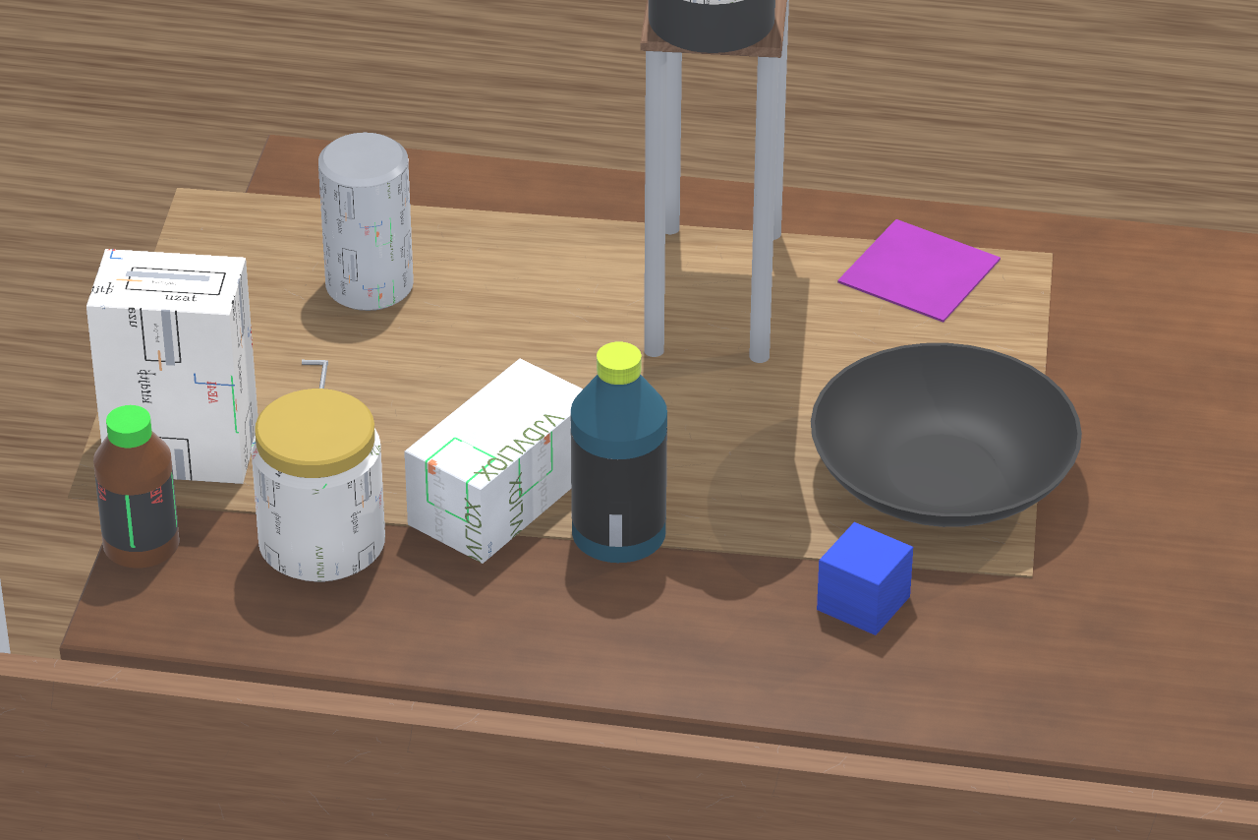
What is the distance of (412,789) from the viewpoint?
2468 mm

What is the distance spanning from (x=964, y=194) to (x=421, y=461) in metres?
1.83

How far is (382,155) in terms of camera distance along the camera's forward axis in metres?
2.86

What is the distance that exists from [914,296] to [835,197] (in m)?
0.14

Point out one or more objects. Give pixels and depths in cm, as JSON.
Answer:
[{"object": "bottle", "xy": [136, 491], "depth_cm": 265.3}, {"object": "hex key", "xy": [323, 370], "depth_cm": 285.7}]

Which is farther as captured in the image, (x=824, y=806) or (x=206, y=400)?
(x=206, y=400)

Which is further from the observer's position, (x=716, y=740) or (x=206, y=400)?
(x=206, y=400)

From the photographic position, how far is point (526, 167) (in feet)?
10.04

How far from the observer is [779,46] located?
8.788 ft

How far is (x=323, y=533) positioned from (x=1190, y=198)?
6.486ft

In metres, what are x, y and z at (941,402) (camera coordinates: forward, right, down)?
(2.816, 0.225, -0.012)

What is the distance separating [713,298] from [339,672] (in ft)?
1.57

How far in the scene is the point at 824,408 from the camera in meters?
2.77

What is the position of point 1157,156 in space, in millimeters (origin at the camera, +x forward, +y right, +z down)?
(4468, 606, -301)

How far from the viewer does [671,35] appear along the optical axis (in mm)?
2675

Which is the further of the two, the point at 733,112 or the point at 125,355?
the point at 733,112

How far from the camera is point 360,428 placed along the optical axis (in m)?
2.64

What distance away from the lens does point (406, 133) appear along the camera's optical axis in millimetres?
4501
